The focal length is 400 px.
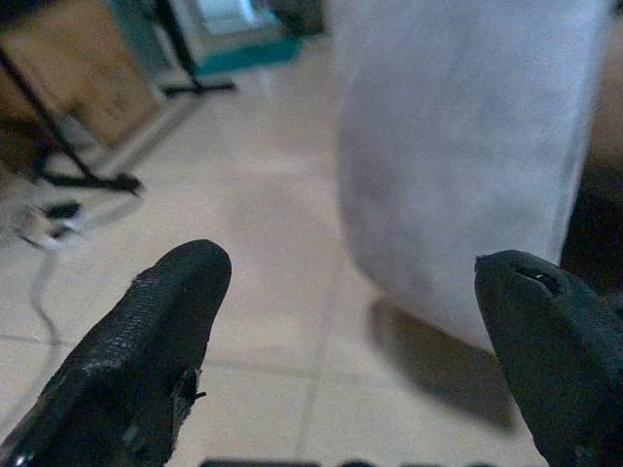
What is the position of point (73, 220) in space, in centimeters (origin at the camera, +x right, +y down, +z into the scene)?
(-63.4, -3.1, 102.8)

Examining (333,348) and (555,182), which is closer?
(555,182)

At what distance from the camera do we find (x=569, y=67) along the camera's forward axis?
28.7 centimetres

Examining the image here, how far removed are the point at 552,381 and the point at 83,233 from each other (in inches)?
46.32

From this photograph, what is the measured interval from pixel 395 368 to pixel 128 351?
2.157ft

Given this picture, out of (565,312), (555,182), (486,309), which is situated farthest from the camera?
(555,182)

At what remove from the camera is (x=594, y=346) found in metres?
0.063

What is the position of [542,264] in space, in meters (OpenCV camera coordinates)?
(0.047, 0.007, 0.084)

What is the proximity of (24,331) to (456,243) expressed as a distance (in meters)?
0.910

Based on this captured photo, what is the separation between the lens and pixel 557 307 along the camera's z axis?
7.1 centimetres

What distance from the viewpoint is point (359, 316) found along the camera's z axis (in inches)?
29.29

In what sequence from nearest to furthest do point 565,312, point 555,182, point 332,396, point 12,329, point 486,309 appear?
point 565,312
point 486,309
point 555,182
point 332,396
point 12,329

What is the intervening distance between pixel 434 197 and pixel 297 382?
1.435ft

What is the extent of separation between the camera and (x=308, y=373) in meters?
0.686

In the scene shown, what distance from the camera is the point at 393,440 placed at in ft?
1.927

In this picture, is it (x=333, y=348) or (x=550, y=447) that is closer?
(x=550, y=447)

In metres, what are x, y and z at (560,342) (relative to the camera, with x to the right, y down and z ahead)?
(0.042, 0.019, 0.070)

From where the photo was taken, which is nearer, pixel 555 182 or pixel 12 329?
pixel 555 182

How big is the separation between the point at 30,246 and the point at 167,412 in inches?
48.35

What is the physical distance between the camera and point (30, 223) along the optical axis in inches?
44.45

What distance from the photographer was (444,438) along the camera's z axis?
57.1cm

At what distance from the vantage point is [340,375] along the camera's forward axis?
26.51 inches

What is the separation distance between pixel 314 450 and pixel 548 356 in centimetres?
60.8
